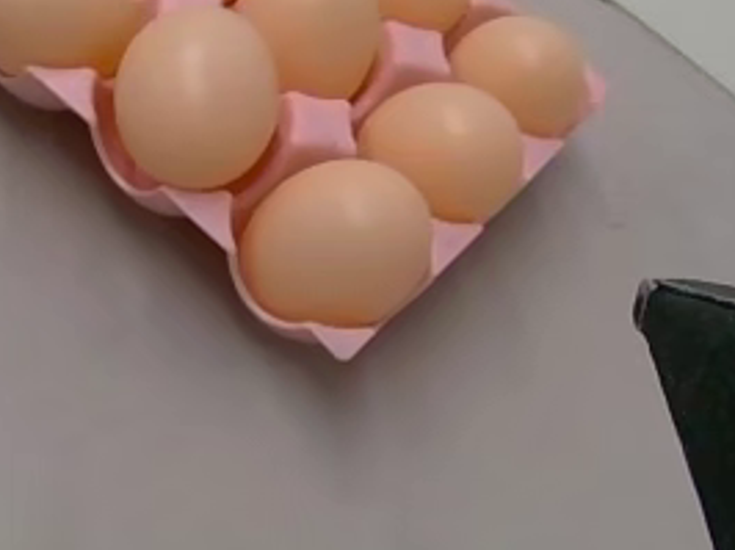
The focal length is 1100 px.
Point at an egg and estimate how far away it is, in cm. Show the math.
Location: (335, 247)
Edges: (239, 243), (429, 243)
Apparent size = 429 - 239 = 190 px
Actual size ≈ 4.3 cm
Depth = focal length * actual size / apparent size = 1100 * 4.3 / 190 = 24.9 cm
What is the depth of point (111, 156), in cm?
26.1
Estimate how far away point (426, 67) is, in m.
0.30
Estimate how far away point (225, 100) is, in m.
0.25
